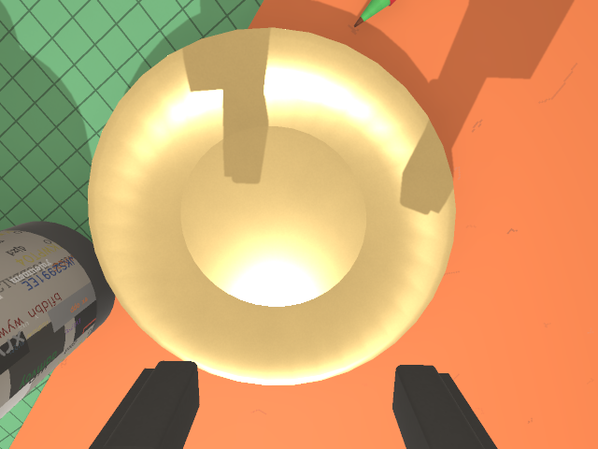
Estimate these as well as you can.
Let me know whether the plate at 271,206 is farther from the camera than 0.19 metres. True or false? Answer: False.
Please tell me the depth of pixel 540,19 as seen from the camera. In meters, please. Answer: 0.13 metres.
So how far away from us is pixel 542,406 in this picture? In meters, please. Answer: 0.17 metres.
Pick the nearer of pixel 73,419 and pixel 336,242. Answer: Pixel 336,242.
